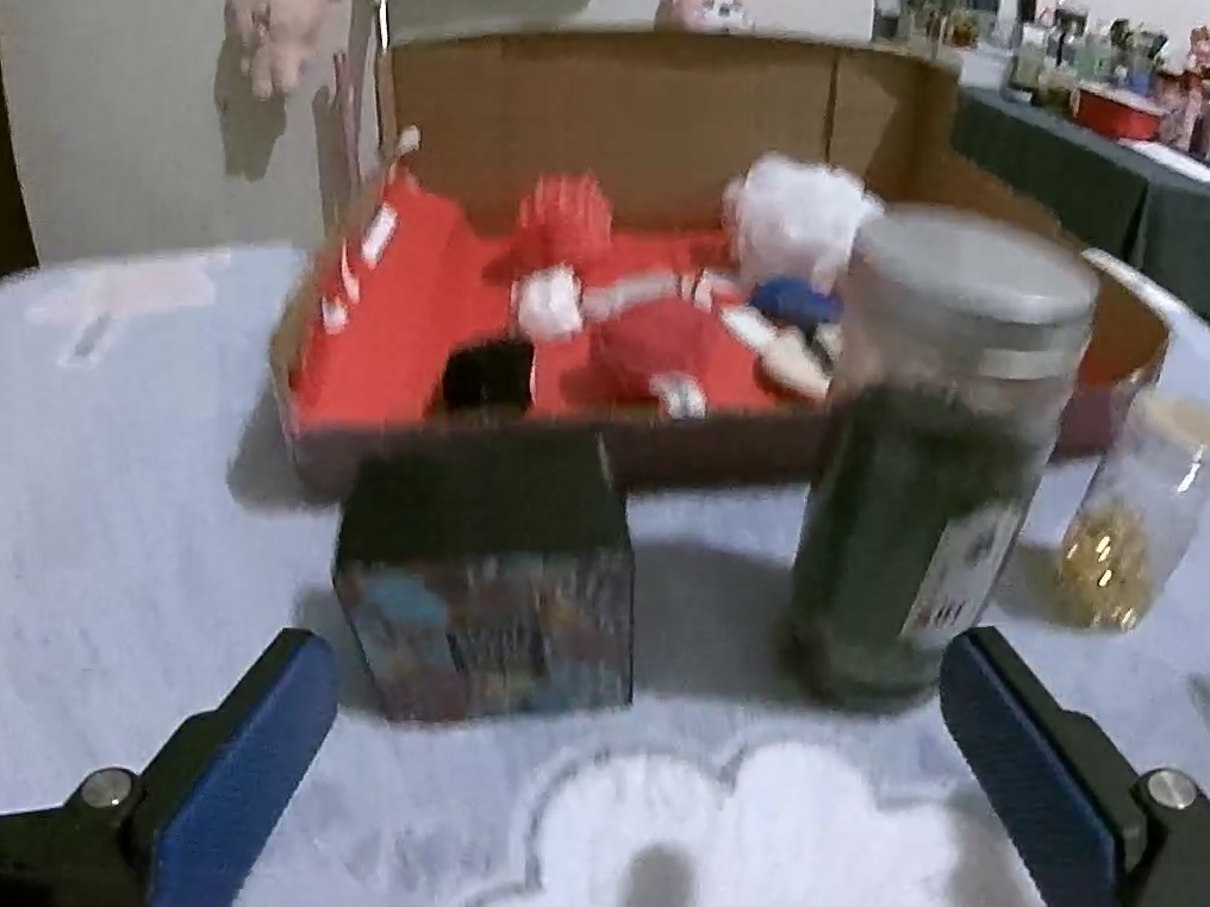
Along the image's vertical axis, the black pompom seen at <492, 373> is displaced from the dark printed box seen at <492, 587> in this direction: up.
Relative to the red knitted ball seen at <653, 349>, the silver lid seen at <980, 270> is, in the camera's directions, 6 centimeters to the right, 0 centimeters up and 15 centimeters back.
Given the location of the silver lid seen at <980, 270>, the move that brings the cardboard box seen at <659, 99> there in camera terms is 6 centimeters to the right, 17 centimeters down and 29 centimeters back.
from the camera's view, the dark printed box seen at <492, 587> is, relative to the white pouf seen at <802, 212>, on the left.
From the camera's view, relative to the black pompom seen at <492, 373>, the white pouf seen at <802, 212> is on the right.
